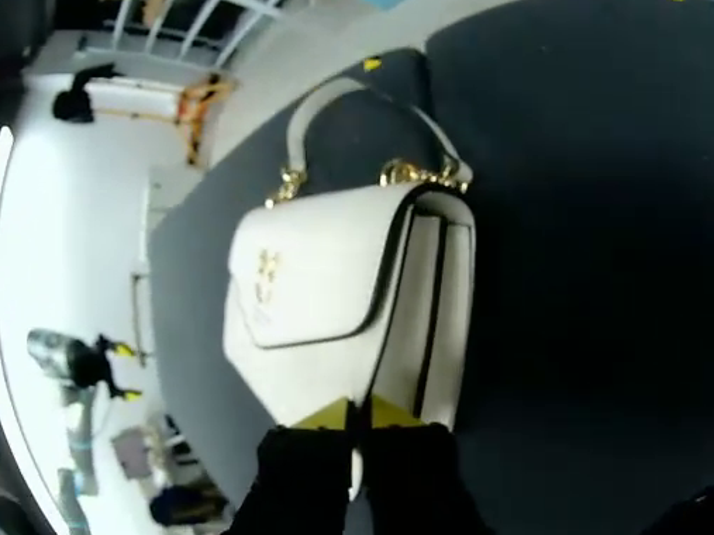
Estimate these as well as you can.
Judge whether the surface at <544, 83> lies more than 21 cm away from the camera. Write 1 for yes and 0 for no. -> 0
Distance of the surface at <148, 131> from the lens? -> Close to 225.0 cm.
Is the surface at <406, 93> nearer to the camera than the surface at <223, 416>, or the other way round? -> The closer one is the surface at <406, 93>.
Let me know the depth of the surface at <420, 368>. -> Approximately 13.7 cm.
What's the range from the camera to the surface at <140, 480>? -> It's about 198.8 cm away.
Need depth of the surface at <203, 51> from the camera. -> Around 254.2 cm.
